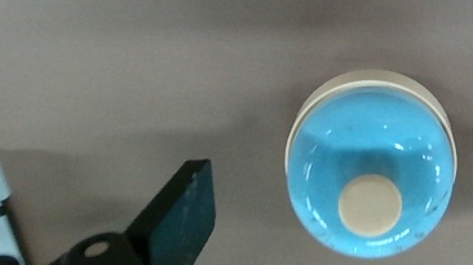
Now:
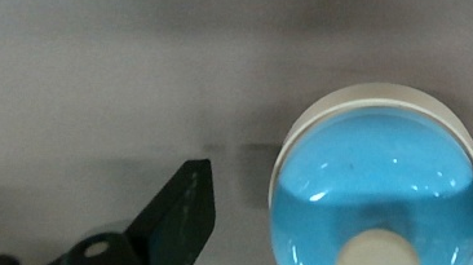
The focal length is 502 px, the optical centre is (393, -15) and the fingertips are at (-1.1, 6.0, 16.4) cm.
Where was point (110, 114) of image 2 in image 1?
[157, 95]
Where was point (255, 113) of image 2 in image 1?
[274, 93]
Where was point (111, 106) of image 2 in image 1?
[158, 89]
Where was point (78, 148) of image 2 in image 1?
[130, 122]
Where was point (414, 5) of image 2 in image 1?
[399, 8]
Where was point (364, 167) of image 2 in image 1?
[361, 131]
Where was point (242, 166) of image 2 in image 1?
[263, 135]
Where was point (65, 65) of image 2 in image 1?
[121, 56]
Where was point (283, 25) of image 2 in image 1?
[296, 23]
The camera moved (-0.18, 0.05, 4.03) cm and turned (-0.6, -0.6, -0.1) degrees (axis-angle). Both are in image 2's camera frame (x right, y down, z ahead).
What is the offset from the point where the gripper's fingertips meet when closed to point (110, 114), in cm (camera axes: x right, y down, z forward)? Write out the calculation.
In image 1: (157, 95)
Lens distortion: small
With the camera's turn undone = (157, 95) rotated by (0.6, 0.6, 0.1) degrees = (164, 89)
Disparity in x = 164 - 110 = 54 px
Pixels from centre = 164 - 393 = -229 px
Depth = (focal length · move right - pixels from centre · move ahead) / disparity = (502 · (-0.18) - (-229) · 4.03) / 54 = (-90.36 - (-922.87)) / 54 = 832.51 / 54 = 15.4 cm
Right of the camera = (x - centre x) · depth / focal length = (110 - 393) · 15.4 / 502 = -8.7 cm
Down from the camera = (y - centre y) · depth / focal length = (114 - (-15)) · 15.4 / 502 = 4.0 cm
Offset = (right, down, depth) - fingertips = (-8.7, 4.0, 15.4) - (-1.1, 6.0, 16.4) = (-7.6, -2.0, -1.0) cm
Would closing now pinch that exact spot? no
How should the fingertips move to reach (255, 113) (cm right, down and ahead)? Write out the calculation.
In image 1: (274, 93)
Lens distortion: small
With the camera's turn undone = (274, 93) rotated by (0.6, 0.6, 0.1) degrees = (280, 87)
Disparity in y = 87 - 113 = -26 px
Pixels from centre = 87 - (-15) = 102 px
Depth = (focal length · move down - pixels from centre · move ahead) / disparity = (502 · 0.05 - 102 · 4.03) / (-26) = (25.1 - 411.06) / (-26) = -385.96 / (-26) = 14.8 cm
Right of the camera = (x - centre x) · depth / focal length = (255 - 393) · 14.8 / 502 = -4.1 cm
Down from the camera = (y - centre y) · depth / focal length = (113 - (-15)) · 14.8 / 502 = 3.8 cm
Offset = (right, down, depth) - fingertips = (-4.1, 3.8, 14.8) - (-1.1, 6.0, 16.4) = (-3.0, -2.2, -1.6) cm
Would closing now pinch that exact spot? no
